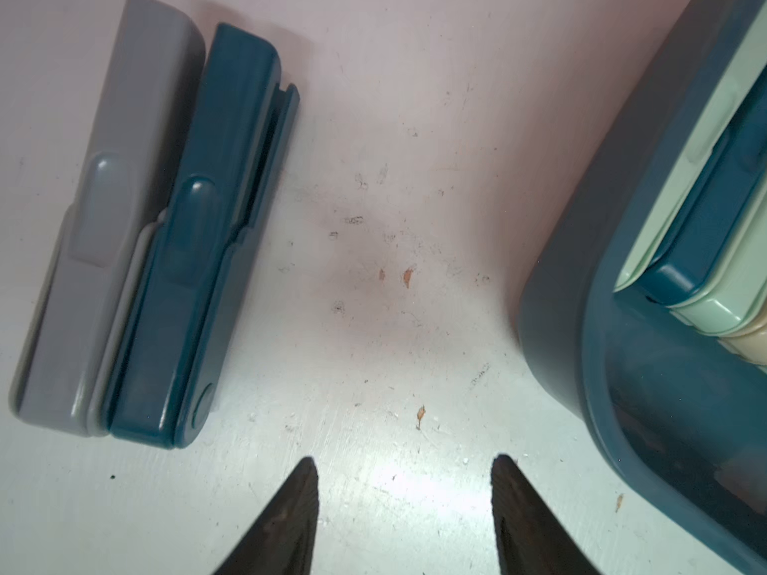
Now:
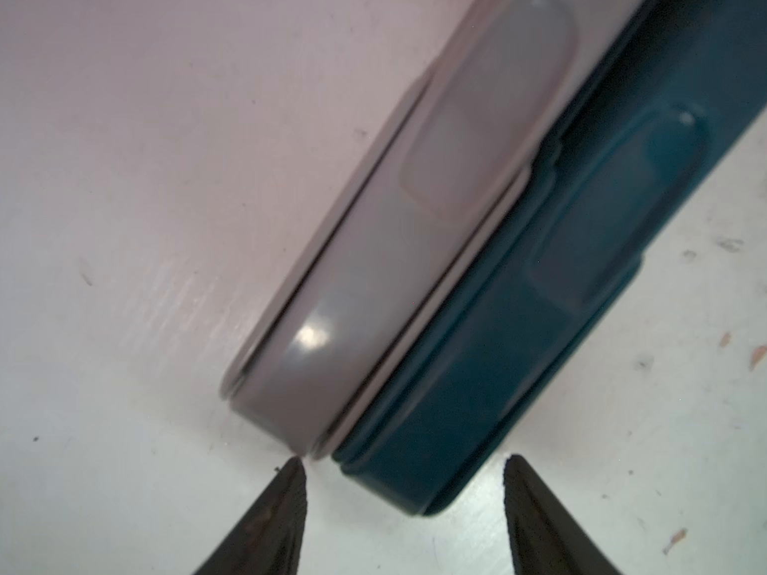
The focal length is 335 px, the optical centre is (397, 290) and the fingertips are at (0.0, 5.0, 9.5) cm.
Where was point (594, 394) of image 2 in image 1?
[316, 338]
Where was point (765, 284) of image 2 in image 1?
[388, 235]
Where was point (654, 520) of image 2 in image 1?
[399, 409]
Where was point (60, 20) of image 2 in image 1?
out of view
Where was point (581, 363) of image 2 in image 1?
[297, 321]
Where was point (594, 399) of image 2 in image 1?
[318, 341]
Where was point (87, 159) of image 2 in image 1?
out of view
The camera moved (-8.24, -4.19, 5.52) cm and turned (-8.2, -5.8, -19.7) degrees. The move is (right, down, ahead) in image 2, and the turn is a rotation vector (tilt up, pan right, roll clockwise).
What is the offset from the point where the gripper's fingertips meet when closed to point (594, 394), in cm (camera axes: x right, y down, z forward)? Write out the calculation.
In image 1: (316, 338)
Lens distortion: small
Corrected for the turn = (316, 338) rotated by (8.2, 5.8, 19.7) degrees = (348, 267)
Parallax in x = 348 - 594 = -246 px
Pixels from centre = 348 - 397 = -49 px
Depth = (focal length × move right - pixels from centre × move ahead) / parallax = (335 × (-8.24) - (-49) × 5.52) / (-246) = (-2760.4 - (-270.48)) / (-246) = -2489.92 / (-246) = 10.1 cm
Right of the camera = (x - centre x) × depth / focal length = (594 - 397) × 10.1 / 335 = 5.9 cm
Down from the camera = (y - centre y) × depth / focal length = (394 - 290) × 10.1 / 335 = 3.1 cm
Offset = (right, down, depth) - fingertips = (5.9, 3.1, 10.1) - (0.0, 5.0, 9.5) = (5.9, -1.9, 0.6) cm
Would closing now pinch that exact spot? no
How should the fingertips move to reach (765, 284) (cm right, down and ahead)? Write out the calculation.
In image 1: (388, 235)
Lens distortion: small
Corrected for the turn = (388, 235) rotated by (8.2, 5.8, 19.7) degrees = (450, 191)
Parallax in x = 450 - 765 = -315 px
Pixels from centre = 450 - 397 = 53 px
Depth = (focal length × move right - pixels from centre × move ahead) / parallax = (335 × (-8.24) - 53 × 5.52) / (-315) = (-2760.4 - 292.56) / (-315) = -3052.96 / (-315) = 9.7 cm
Right of the camera = (x - centre x) × depth / focal length = (765 - 397) × 9.7 / 335 = 10.7 cm
Down from the camera = (y - centre y) × depth / focal length = (284 - 290) × 9.7 / 335 = -0.2 cm
Offset = (right, down, depth) - fingertips = (10.7, -0.2, 9.7) - (0.0, 5.0, 9.5) = (10.7, -5.2, 0.2) cm
Would closing now pinch that exact spot? no
